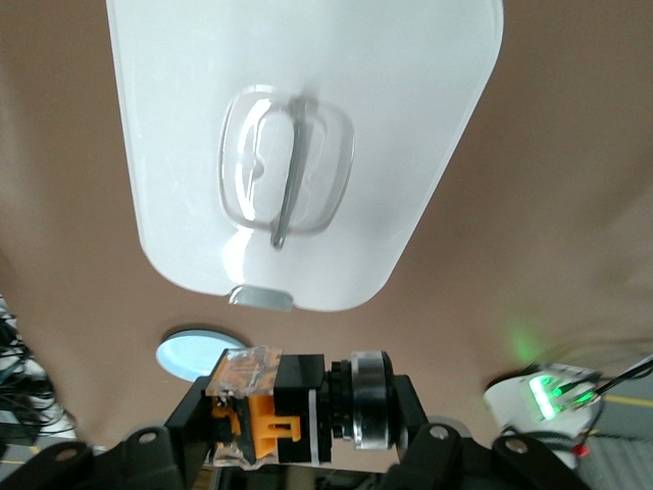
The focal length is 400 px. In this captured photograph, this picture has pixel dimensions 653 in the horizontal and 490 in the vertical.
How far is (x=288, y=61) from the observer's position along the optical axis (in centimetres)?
24.4

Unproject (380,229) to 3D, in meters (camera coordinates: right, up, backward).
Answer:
(0.045, 0.015, -0.345)

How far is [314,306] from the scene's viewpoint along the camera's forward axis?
1.364ft

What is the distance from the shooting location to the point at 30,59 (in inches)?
15.51

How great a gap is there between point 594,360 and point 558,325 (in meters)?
0.169

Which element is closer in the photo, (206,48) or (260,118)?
(206,48)

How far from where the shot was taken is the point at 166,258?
1.228ft

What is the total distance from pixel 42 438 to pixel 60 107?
3.345 feet

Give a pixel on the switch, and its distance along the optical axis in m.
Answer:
[296, 409], 0.131 m

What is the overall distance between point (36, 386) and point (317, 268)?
875mm

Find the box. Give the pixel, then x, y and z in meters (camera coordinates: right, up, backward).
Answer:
(408, 121), at (0.055, 0.086, -0.273)

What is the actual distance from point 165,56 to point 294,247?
179 mm

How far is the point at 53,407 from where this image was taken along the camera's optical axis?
3.130 feet

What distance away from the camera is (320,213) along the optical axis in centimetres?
33.0

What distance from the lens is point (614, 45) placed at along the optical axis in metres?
0.377

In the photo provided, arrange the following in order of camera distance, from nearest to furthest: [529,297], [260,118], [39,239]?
1. [260,118]
2. [39,239]
3. [529,297]

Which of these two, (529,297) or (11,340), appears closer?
(529,297)

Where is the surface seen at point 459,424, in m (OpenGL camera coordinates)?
(0.329, -0.447, -0.988)

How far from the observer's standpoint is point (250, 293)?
1.319ft
